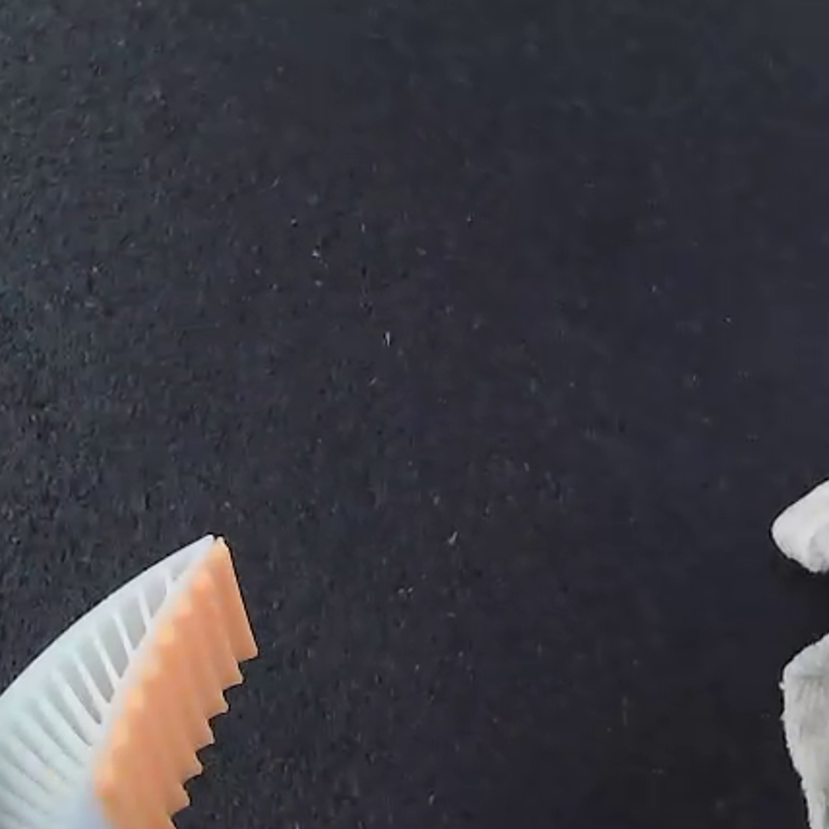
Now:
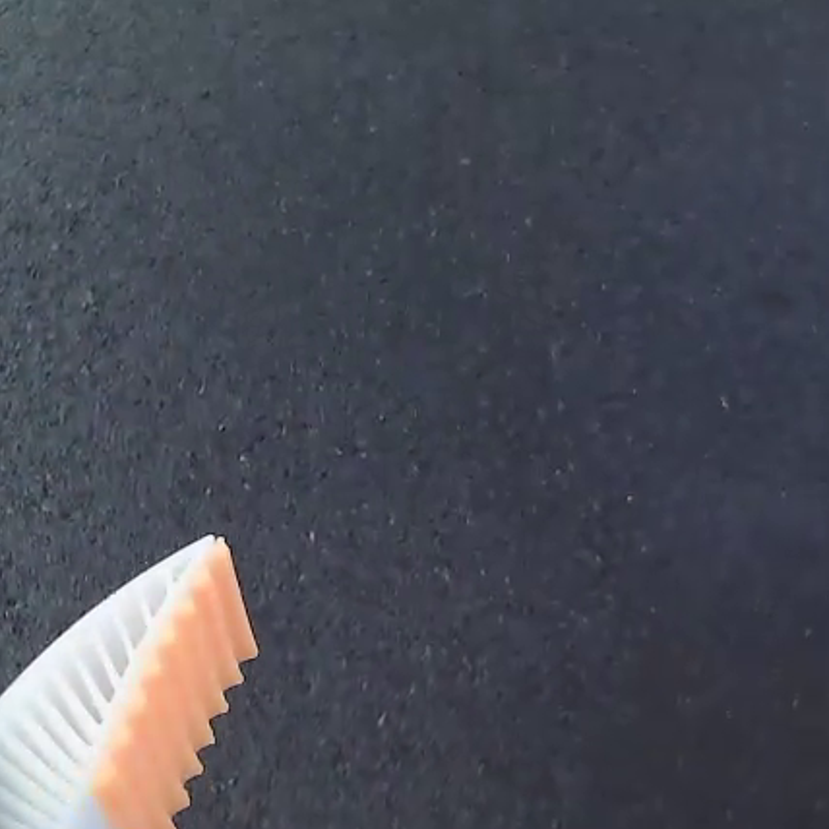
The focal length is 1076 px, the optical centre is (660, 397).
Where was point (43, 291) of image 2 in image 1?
[106, 85]
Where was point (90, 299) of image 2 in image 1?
[157, 92]
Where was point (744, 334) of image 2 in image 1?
out of view
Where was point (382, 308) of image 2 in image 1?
[475, 112]
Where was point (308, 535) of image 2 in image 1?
[384, 337]
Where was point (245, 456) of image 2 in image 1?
[318, 252]
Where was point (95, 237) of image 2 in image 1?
[167, 33]
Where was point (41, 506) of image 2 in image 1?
[85, 302]
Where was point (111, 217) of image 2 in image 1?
[186, 14]
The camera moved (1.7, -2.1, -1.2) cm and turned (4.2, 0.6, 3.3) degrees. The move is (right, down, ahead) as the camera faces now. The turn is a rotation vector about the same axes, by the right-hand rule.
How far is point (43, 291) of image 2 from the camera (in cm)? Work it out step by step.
In image 1: (106, 85)
Lens distortion: too large to triangulate
Depth ~ 20.0 cm
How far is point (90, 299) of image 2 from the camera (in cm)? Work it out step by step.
In image 1: (157, 92)
Lens distortion: too large to triangulate
Depth ~ 20.3 cm
